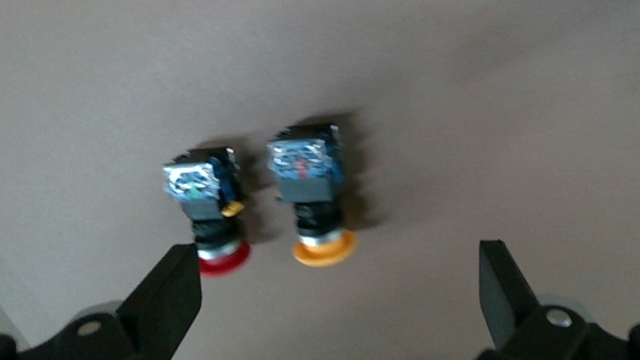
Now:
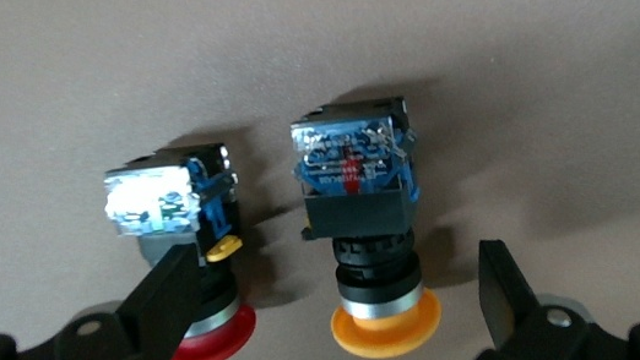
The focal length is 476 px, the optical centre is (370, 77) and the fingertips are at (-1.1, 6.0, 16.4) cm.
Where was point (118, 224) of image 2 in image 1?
[170, 195]
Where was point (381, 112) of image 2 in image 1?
[318, 135]
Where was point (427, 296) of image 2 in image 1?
[345, 232]
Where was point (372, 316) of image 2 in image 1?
[314, 244]
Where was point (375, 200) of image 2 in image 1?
[315, 183]
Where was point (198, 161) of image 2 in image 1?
[215, 158]
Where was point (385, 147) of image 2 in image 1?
[320, 155]
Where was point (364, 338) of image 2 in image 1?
[311, 256]
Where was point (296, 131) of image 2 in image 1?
[271, 145]
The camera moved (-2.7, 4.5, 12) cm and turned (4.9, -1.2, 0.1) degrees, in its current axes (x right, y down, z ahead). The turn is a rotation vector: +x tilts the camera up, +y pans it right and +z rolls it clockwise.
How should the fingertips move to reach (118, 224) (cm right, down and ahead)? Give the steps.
Match in image 1: (170, 195)
Lens distortion: small
Corrected for the turn = (170, 195) rotated by (-4.9, 1.2, -0.1) degrees = (177, 238)
Disparity in x = 177 − 118 = 59 px
Pixels from centre = 177 − 370 = -193 px
Depth = (focal length × move right − pixels from centre × move ahead) ÷ disparity = (476 × (-2.7) − (-193) × 12) ÷ 59 = (-1285.2 − (-2316)) ÷ 59 = 1030.8 ÷ 59 = 17.5 cm
Right of the camera ≈ -9.4 cm
Down from the camera ≈ 5.5 cm
Offset = (right, down, depth) − fingertips = (-9.4, 5.5, 17.5) − (-1.1, 6.0, 16.4) = (-8.3, -0.5, 1.1) cm
Between the fingers? no
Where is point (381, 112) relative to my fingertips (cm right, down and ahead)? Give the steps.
Match in image 1: (318, 135)
Lens distortion: small
Corrected for the turn = (318, 135) rotated by (-4.9, 1.2, -0.1) degrees = (328, 177)
Disparity in y = 177 − 112 = 65 px
Pixels from centre = 177 − 77 = 100 px
Depth = (focal length × move down − pixels from centre × move ahead) ÷ disparity = (476 × 4.5 − 100 × 12) ÷ 65 = (2142 − 1200) ÷ 65 = 942 ÷ 65 = 14.5 cm
Right of the camera = (x − centre x) × depth ÷ focal length = (381 − 370) × 14.5 ÷ 476 = 0.3 cm
Down from the camera = (y − centre y) × depth ÷ focal length = (112 − 77) × 14.5 ÷ 476 = 1.1 cm
Offset = (right, down, depth) − fingertips = (0.3, 1.1, 14.5) − (-1.1, 6.0, 16.4) = (1.4, -4.9, -1.9) cm
Between the fingers? no
